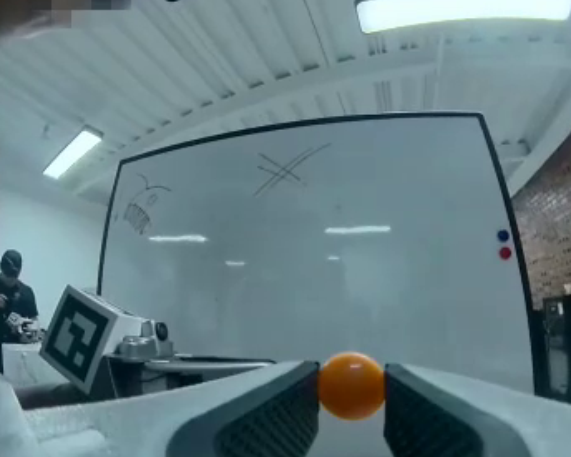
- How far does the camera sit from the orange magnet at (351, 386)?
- 0.093 m
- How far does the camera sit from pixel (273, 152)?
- 0.681 m
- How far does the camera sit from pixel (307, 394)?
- 0.093 m
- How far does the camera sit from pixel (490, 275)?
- 0.434 m
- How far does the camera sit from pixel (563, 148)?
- 1.420 m
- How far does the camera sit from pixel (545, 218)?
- 1.880 m
